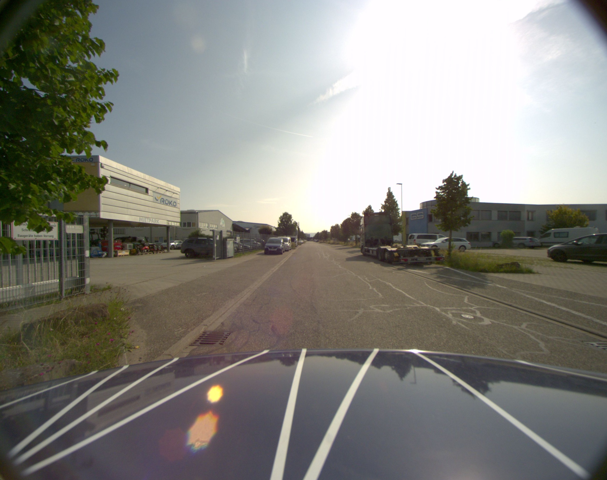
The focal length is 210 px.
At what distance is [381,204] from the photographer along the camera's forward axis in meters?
21.4

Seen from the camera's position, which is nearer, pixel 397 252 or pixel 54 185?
pixel 54 185

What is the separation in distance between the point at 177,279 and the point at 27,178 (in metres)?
7.89

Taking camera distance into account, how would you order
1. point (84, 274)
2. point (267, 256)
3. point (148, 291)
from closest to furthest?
point (84, 274)
point (148, 291)
point (267, 256)

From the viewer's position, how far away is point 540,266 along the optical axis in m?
10.9

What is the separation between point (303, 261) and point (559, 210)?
41659 millimetres

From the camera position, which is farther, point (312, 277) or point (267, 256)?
point (267, 256)

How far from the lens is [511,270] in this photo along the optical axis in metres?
8.92

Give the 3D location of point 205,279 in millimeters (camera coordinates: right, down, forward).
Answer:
(-4162, 1535, 8891)

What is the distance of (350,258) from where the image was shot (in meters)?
17.7

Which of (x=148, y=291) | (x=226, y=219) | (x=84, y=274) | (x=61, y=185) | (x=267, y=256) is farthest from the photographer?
(x=226, y=219)

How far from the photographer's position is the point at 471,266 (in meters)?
10.3

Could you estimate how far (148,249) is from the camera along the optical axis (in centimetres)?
2176

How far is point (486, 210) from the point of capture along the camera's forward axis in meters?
33.0

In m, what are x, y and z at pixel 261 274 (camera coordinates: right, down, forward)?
(-2.09, 1.54, 10.31)

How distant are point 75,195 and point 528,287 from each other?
10791 millimetres

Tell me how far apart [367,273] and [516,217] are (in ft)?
130

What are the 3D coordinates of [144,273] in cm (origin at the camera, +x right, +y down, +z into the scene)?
(-784, 153, 1046)

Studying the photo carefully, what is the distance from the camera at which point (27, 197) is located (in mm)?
1956

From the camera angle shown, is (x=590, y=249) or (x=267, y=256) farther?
(x=267, y=256)

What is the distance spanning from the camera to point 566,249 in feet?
39.7

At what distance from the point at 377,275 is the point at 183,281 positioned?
8281 mm

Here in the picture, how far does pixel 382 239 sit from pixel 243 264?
11833 mm
